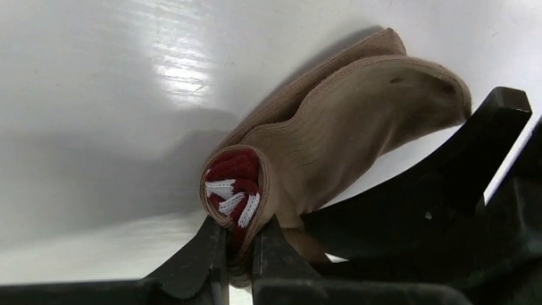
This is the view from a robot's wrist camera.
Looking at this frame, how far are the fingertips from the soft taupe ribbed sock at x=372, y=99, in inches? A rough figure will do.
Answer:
3 in.
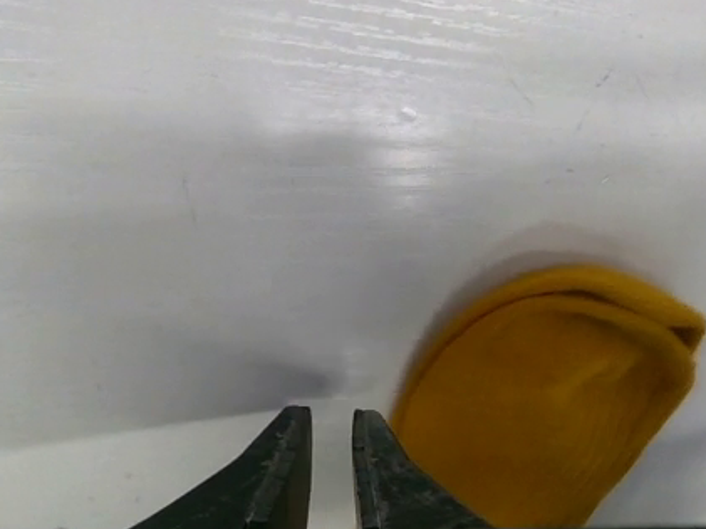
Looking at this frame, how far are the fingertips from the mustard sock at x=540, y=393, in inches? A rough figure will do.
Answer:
2 in.
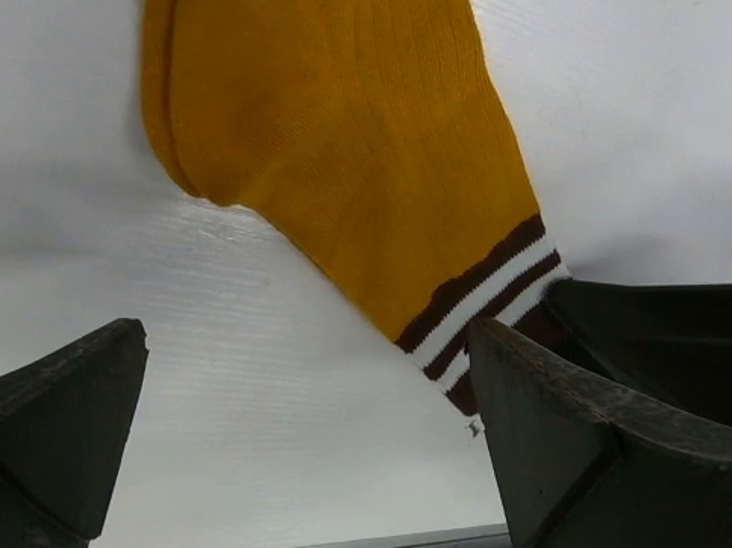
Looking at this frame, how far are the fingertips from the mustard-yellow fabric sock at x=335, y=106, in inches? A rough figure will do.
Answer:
3 in.
